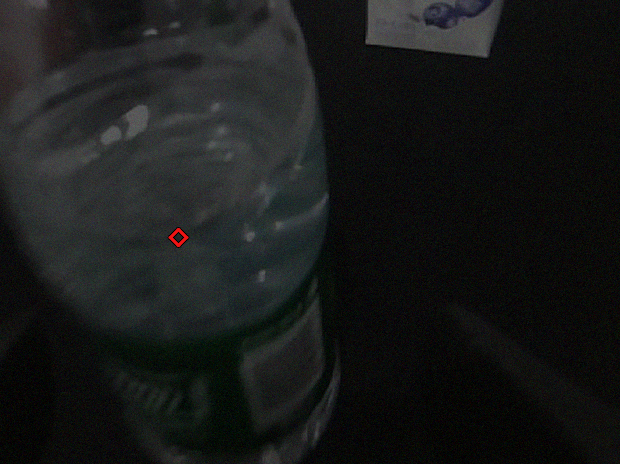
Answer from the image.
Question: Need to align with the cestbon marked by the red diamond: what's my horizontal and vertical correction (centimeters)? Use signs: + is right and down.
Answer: -1.0, -2.9

